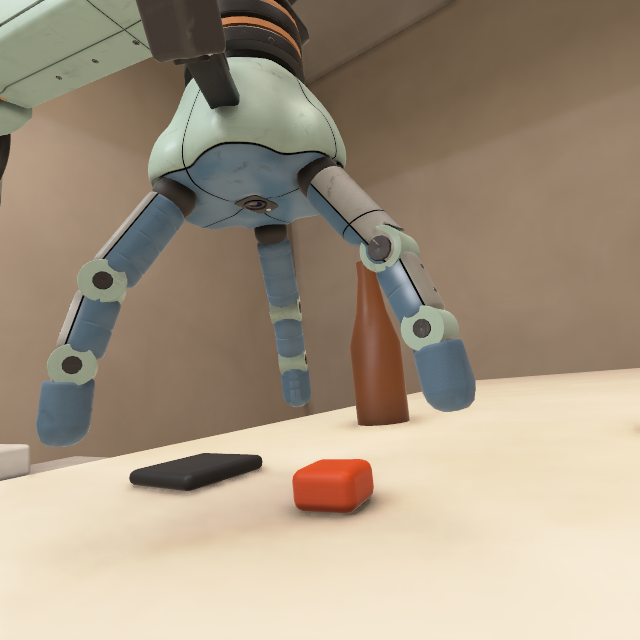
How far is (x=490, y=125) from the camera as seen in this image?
2220 mm

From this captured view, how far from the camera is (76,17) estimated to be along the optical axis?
260mm

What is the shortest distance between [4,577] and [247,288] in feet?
7.81

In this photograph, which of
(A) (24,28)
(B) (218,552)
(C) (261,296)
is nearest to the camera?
(B) (218,552)

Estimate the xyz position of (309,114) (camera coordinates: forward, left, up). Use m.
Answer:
(0.183, 0.004, 0.086)

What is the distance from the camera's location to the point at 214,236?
2.35 meters

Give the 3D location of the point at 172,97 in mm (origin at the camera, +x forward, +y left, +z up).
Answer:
(2258, 764, 1152)

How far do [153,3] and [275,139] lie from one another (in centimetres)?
6.2

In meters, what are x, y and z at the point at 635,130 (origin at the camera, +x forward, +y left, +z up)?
(1.869, -1.352, 0.812)

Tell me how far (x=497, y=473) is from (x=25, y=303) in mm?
1751

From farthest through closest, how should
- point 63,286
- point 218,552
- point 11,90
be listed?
1. point 63,286
2. point 11,90
3. point 218,552

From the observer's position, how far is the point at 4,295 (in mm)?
1500

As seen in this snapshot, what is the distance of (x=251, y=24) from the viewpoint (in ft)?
0.64

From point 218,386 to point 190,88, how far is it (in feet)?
6.93

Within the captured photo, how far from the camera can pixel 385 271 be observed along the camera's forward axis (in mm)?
160

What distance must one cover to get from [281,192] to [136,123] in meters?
2.21

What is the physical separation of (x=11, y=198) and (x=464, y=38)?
2.29m

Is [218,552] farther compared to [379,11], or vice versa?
[379,11]

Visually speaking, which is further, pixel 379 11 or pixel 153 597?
pixel 379 11

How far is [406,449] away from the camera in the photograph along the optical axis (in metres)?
0.32

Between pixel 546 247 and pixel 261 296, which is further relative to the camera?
pixel 261 296

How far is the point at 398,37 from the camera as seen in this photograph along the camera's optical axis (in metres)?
2.55

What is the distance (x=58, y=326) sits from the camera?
1628mm
